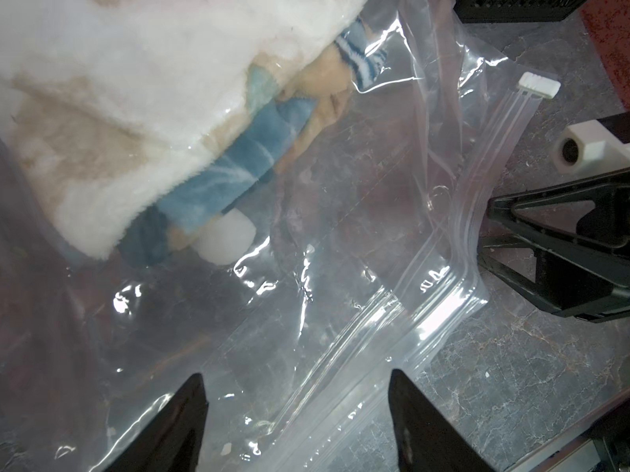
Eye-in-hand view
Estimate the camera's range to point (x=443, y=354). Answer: About 10.6 inches.
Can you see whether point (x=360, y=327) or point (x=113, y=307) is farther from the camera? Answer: Point (x=360, y=327).
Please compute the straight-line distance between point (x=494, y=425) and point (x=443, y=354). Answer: About 3.2 inches.
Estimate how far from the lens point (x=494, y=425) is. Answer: About 10.7 inches.
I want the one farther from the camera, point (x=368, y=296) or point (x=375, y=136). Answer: Point (x=375, y=136).
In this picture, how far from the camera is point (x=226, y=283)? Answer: About 8.6 inches.
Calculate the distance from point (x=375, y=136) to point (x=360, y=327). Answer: About 7.6 inches.
